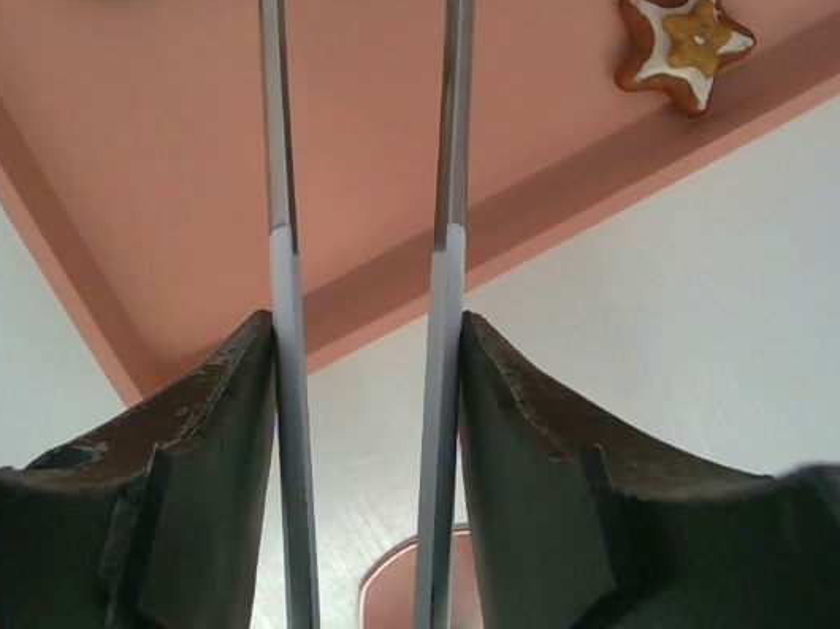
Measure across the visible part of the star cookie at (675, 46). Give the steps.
Real span ~ 4.4 cm
Endpoints: (616, 79), (730, 16)
Span in pixels = sqrt((730 - 616)**2 + (79 - 16)**2) = 130 px
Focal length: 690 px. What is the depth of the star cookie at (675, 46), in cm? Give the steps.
Depth = focal length * real span / span in pixels = 690 * 4.4 / 130 = 23.4 cm
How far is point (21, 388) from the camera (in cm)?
28.3
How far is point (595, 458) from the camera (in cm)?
7.3
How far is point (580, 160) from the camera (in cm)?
25.9
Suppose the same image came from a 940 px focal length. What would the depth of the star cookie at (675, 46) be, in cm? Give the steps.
Depth = focal length * real span / span in pixels = 940 * 4.4 / 130 = 31.8 cm
